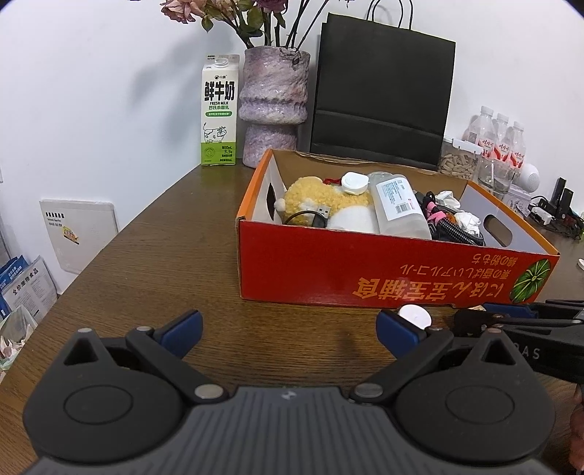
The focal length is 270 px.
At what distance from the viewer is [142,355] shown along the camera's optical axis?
0.073 meters

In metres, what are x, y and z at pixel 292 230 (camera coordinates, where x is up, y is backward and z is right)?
(0.009, -0.175, 0.002)

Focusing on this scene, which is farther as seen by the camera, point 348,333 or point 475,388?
point 348,333

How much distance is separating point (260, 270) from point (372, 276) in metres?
0.082

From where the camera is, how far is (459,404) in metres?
0.046

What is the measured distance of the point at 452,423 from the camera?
0.041 m

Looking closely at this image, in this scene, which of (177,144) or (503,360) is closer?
(503,360)

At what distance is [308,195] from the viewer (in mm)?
287

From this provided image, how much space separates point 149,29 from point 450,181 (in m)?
0.755

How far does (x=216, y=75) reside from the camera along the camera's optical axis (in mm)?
439

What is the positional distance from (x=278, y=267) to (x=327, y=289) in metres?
0.042

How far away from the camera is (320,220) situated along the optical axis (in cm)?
27.2

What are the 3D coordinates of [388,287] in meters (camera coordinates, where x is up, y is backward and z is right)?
(-0.033, -0.200, 0.077)

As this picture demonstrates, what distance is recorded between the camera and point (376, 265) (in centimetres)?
18.8

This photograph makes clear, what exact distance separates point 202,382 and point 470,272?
215 millimetres

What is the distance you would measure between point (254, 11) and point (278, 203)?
0.387 m

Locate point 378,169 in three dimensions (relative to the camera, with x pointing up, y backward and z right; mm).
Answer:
(110, -375, 130)

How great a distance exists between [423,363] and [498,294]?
211mm

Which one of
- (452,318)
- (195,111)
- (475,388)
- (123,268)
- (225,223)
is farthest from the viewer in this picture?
(195,111)

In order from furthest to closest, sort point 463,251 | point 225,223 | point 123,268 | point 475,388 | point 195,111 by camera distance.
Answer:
point 195,111, point 225,223, point 123,268, point 463,251, point 475,388

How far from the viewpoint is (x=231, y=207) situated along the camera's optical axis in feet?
1.195

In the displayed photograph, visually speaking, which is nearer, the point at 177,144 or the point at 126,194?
the point at 177,144

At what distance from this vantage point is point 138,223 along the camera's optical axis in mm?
310
